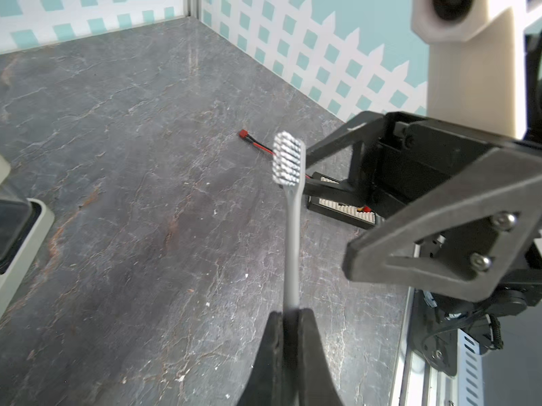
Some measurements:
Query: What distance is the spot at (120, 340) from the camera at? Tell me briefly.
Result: Estimated at 9.3 inches.
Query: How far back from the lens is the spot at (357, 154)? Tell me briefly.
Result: The depth is 6.0 inches.
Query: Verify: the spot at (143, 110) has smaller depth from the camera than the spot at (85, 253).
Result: no
